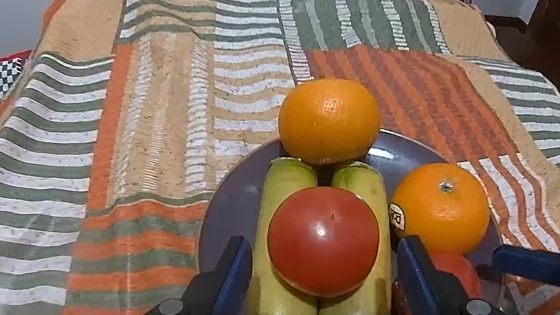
From the image, the width of the tomato at (324, 240) is estimated at 4.7 cm.
Of the dark plate at (228, 199) and the striped bedspread at (136, 112), the lower depth value goes to the dark plate.
The range from the camera to the tomato at (324, 240) is 12.6 cm.
